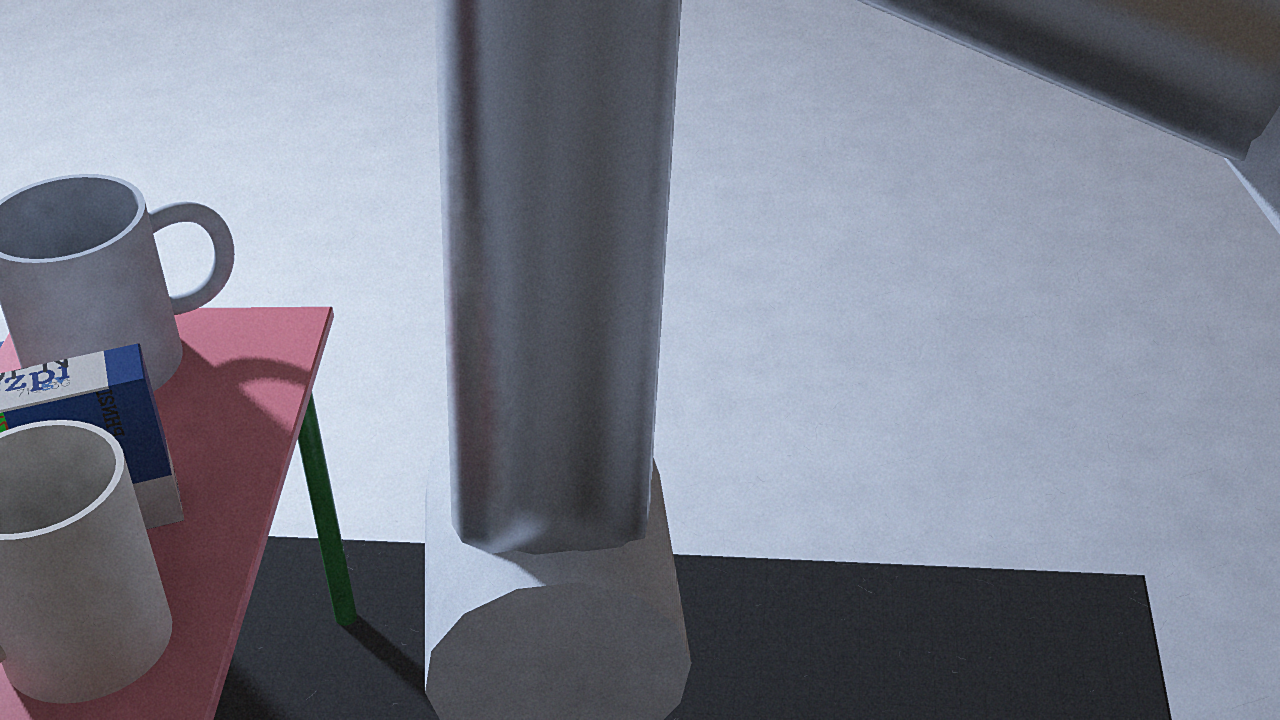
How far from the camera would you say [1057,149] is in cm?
261.9

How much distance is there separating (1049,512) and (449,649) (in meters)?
1.442

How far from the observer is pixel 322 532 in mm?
913

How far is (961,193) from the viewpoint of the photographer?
252.9 cm

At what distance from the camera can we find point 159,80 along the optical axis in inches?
114.55

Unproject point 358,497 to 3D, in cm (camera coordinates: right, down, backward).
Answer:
(-34.1, 16.6, -204.0)

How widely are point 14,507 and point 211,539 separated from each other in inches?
3.51

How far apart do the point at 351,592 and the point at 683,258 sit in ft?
4.968

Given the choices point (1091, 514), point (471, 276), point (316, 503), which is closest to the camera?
point (471, 276)

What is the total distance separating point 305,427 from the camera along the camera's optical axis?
2.846 ft

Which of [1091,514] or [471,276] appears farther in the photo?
[1091,514]

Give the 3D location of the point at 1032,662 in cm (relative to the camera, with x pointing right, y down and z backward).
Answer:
(21.3, 16.4, -91.6)

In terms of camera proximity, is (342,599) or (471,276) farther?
(342,599)

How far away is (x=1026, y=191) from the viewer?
252.7cm

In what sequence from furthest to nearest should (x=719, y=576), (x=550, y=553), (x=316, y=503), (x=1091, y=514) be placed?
(x=1091, y=514)
(x=719, y=576)
(x=316, y=503)
(x=550, y=553)

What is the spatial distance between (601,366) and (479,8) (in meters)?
0.140

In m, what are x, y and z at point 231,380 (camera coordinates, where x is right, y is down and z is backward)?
(-0.198, 0.010, -0.817)

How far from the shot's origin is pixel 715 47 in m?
2.930

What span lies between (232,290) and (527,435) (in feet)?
6.146

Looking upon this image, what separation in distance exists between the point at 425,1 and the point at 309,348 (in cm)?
238.6

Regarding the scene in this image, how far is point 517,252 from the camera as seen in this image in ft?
1.844

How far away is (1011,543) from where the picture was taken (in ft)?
6.353

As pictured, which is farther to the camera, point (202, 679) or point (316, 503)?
point (316, 503)
